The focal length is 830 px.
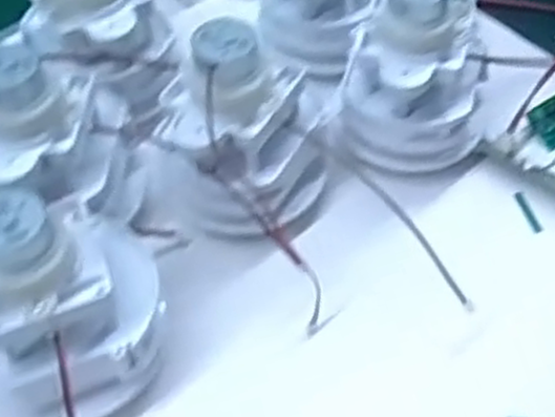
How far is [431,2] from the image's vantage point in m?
0.321

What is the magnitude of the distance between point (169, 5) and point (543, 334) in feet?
0.841

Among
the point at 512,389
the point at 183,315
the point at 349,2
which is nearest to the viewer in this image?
the point at 512,389

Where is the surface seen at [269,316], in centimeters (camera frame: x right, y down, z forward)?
(-0.3, 4.3, 33.6)

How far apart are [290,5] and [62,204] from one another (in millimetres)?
156

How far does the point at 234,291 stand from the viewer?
1.126 ft

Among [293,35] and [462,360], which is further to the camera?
[293,35]

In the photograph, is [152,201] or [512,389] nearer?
[512,389]

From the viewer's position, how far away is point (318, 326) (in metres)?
0.328

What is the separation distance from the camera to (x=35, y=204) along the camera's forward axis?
0.264 metres

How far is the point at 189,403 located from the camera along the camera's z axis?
1.016ft

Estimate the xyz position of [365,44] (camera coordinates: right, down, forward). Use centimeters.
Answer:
(3.7, -6.8, 34.1)

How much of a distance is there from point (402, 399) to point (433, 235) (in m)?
0.074

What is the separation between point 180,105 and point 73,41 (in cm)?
6.4

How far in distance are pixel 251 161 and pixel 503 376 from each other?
127 millimetres

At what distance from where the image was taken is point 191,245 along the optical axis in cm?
35.7

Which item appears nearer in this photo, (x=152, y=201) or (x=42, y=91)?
(x=42, y=91)

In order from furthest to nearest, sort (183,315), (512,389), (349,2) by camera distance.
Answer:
(349,2)
(183,315)
(512,389)

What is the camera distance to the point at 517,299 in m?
0.329

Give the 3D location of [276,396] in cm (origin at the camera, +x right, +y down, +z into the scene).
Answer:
(0.0, 7.0, 31.3)

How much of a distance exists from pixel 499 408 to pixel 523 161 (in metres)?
0.117

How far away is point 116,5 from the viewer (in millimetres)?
357

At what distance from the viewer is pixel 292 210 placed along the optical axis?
0.345 metres
